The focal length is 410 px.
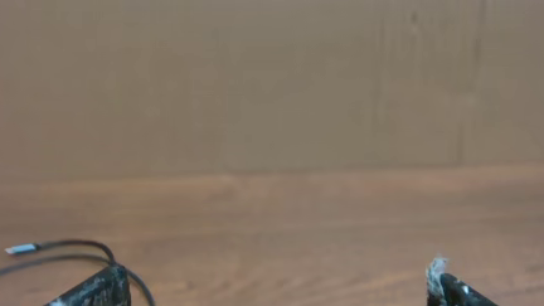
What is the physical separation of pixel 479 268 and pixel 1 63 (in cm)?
67.7

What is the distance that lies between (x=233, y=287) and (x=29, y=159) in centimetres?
43.4

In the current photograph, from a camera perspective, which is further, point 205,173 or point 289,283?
point 205,173

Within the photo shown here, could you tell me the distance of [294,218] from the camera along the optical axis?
0.527m

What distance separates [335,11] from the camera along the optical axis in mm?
571

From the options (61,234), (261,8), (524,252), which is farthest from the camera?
(261,8)

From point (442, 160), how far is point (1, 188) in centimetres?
69.6

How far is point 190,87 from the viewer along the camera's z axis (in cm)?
60.9

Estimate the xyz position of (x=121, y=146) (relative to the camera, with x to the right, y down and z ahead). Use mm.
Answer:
(-234, -10, 642)

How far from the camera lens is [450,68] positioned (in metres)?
0.604

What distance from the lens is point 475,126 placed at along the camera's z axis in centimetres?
63.8

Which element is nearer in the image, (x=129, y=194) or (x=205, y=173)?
(x=129, y=194)

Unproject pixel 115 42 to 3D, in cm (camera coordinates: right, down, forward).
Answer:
(-22.2, -15.8, 58.3)

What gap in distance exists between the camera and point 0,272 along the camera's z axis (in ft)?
1.474

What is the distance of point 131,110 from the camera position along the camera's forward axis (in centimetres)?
62.1

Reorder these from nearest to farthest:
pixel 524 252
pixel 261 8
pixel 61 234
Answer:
1. pixel 524 252
2. pixel 61 234
3. pixel 261 8

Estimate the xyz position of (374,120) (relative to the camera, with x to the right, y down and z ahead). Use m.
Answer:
(0.160, -0.051, 0.632)

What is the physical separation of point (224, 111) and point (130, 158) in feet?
0.554

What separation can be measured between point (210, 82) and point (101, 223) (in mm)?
245

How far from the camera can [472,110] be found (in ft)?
2.060

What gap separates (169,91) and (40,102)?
193 millimetres

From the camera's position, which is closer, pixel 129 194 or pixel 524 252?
pixel 524 252

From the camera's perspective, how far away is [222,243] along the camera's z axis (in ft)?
1.579
